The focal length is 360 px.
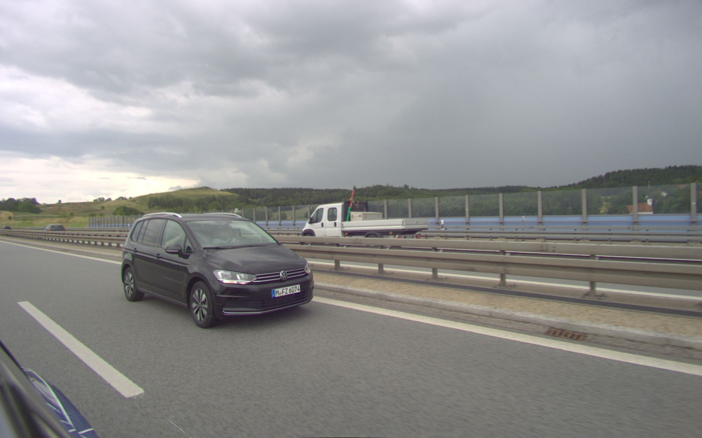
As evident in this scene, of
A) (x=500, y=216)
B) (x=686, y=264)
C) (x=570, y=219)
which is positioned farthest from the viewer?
(x=500, y=216)

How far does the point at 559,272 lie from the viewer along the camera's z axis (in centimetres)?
557

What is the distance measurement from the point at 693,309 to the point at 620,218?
49.6 ft

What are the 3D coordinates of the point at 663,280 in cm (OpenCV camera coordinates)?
(418, 80, 479)

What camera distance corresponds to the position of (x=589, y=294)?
576cm

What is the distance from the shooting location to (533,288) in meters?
6.37

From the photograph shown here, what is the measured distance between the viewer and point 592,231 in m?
17.9

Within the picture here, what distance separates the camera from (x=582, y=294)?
19.1 feet

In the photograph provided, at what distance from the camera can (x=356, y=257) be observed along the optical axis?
324 inches

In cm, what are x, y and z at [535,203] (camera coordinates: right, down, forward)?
(1024, -72, 1970)

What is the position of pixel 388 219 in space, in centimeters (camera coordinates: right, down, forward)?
(179, 7, 1533)

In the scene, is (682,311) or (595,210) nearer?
(682,311)

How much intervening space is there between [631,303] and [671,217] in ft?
49.3

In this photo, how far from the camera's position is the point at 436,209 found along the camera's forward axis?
2326cm

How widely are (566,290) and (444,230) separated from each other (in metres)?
7.48

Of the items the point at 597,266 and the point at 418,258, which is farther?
the point at 418,258

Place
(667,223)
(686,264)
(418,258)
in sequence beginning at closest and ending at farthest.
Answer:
1. (686,264)
2. (418,258)
3. (667,223)

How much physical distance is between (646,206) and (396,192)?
11449 mm

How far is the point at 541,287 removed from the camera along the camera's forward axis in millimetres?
6547

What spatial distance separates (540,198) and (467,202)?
3947 millimetres

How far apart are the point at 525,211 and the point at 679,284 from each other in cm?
1622

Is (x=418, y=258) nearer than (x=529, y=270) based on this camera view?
No

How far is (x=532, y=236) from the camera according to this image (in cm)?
1838
